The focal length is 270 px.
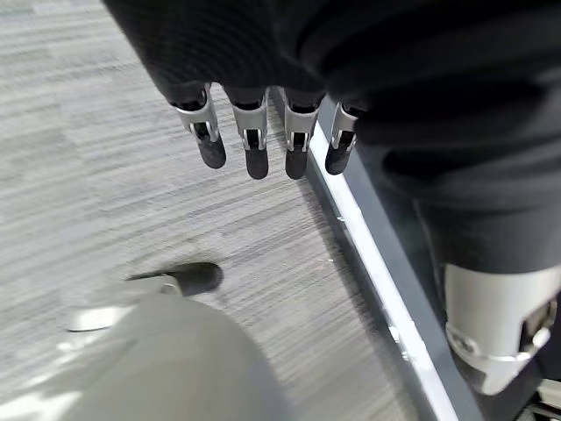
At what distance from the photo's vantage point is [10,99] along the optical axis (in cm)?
48.1

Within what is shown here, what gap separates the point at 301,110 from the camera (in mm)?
140

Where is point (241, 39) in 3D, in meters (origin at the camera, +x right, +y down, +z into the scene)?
(-0.011, -0.043, 0.064)

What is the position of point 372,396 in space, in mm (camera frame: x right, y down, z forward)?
(188, 375, 609)

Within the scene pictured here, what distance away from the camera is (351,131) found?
14.7cm

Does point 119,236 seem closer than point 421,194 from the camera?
No

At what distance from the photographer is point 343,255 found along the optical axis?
644 millimetres

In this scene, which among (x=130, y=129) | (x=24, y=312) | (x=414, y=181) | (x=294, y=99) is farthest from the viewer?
(x=130, y=129)

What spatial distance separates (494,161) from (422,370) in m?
0.577

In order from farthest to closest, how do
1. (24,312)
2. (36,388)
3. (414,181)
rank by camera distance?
1. (24,312)
2. (36,388)
3. (414,181)

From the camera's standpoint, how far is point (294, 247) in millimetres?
611

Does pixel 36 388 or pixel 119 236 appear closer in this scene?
pixel 36 388

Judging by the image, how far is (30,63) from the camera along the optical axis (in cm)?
49.9

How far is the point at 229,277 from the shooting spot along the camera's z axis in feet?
1.830

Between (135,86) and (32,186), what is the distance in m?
0.264

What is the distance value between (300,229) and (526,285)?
562mm

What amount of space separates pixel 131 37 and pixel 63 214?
0.545 meters

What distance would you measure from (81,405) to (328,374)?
1.748 ft

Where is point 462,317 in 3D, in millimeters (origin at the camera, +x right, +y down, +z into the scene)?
(47, 25, 74)

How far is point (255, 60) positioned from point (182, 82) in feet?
0.093

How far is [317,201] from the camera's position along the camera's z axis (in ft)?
2.118

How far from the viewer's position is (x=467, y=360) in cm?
8.0
